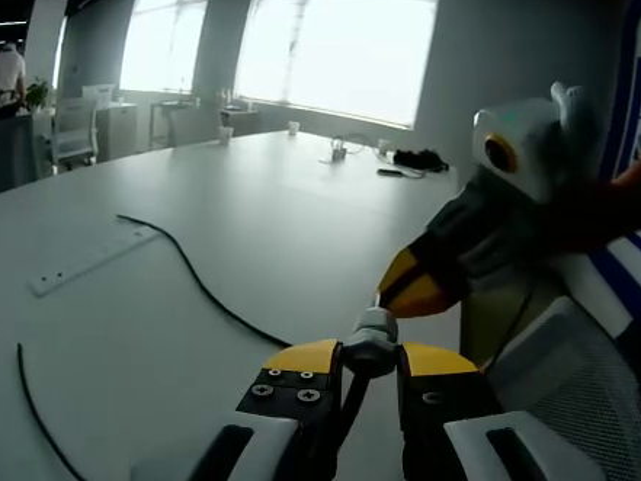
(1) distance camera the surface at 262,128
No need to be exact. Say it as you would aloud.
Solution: Nine feet
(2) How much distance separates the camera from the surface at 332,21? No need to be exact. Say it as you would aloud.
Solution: Seven feet
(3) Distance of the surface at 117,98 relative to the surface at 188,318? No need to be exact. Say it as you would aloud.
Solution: Sixteen feet
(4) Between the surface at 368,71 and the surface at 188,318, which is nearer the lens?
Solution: The surface at 188,318
